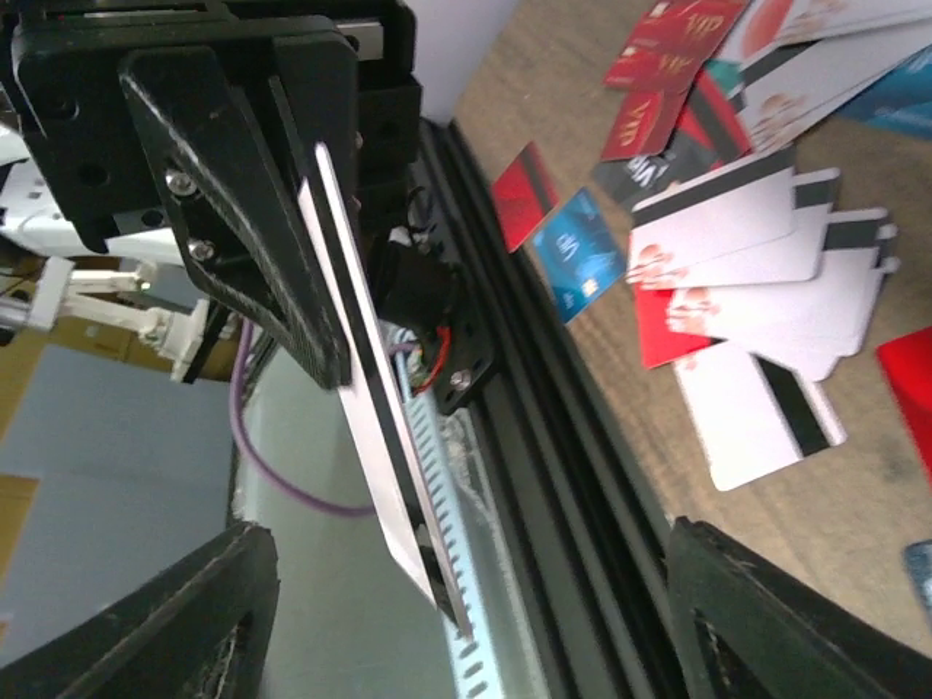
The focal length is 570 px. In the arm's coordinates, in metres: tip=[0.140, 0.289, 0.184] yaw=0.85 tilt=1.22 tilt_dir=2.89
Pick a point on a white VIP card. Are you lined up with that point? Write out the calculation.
White VIP card: at (762, 418)
Spot straight below the gripper: (878, 629)
Gap right in the image ≈ -0.015 m
Gap up in the image ≈ 0.081 m
Image right, in the arm's axes = (cos(yaw), sin(yaw)) = (cos(0.85), sin(0.85)) = (0.660, 0.751)
Image up, in the arm's axes = (-sin(yaw), cos(yaw)) = (-0.751, 0.660)
Move = gap right × image right + gap up × image up = -0.015 × (0.660, 0.751) + 0.081 × (-0.751, 0.660) = (-0.071, 0.042) m
Target = tip + move = (0.140, 0.289) + (-0.071, 0.042) = (0.069, 0.331) m
Distance to move = √((-0.071)² + 0.042²) = 0.082 m
Lined up (within 0.02 m)? 0.082 ≥ 0.02, so no
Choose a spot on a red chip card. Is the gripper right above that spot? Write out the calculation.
Red chip card: at (642, 69)
Spot straight below the gripper: (878, 629)
Gap right in the image ≈ -0.019 m
Gap up in the image ≈ 0.326 m
Image right, in the arm's axes = (cos(yaw), sin(yaw)) = (cos(0.85), sin(0.85)) = (0.660, 0.751)
Image up, in the arm's axes = (-sin(yaw), cos(yaw)) = (-0.751, 0.660)
Move = gap right × image right + gap up × image up = -0.019 × (0.660, 0.751) + 0.326 × (-0.751, 0.660) = (-0.257, 0.201) m
Target = tip + move = (0.140, 0.289) + (-0.257, 0.201) = (-0.117, 0.490) m
Distance to move = √((-0.257)² + 0.201²) = 0.326 m
Lined up (within 0.02 m)? 0.326 ≥ 0.02, so no
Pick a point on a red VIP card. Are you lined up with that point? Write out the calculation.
Red VIP card: at (522, 192)
Spot straight below the gripper: (878, 629)
Gap right in the image ≈ -0.140 m
Gap up in the image ≈ 0.317 m
Image right, in the arm's axes = (cos(yaw), sin(yaw)) = (cos(0.85), sin(0.85)) = (0.660, 0.751)
Image up, in the arm's axes = (-sin(yaw), cos(yaw)) = (-0.751, 0.660)
Move = gap right × image right + gap up × image up = -0.140 × (0.660, 0.751) + 0.317 × (-0.751, 0.660) = (-0.330, 0.104) m
Target = tip + move = (0.140, 0.289) + (-0.330, 0.104) = (-0.190, 0.393) m
Distance to move = √((-0.330)² + 0.104²) = 0.346 m
Lined up (within 0.02 m)? 0.346 ≥ 0.02, so no
